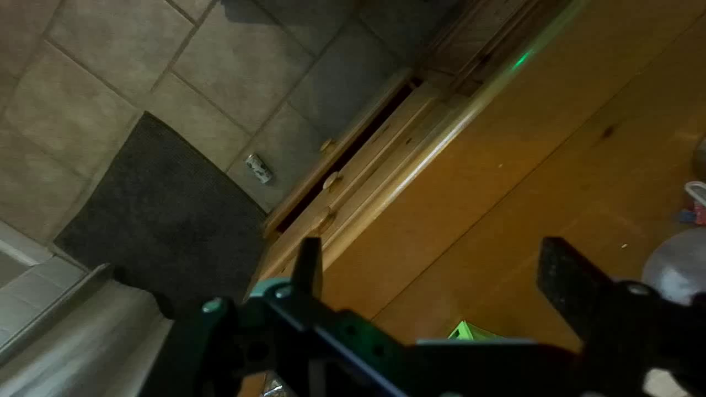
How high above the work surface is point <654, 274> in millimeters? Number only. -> 17
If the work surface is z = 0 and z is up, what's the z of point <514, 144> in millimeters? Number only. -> 0
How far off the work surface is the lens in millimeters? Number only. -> 378
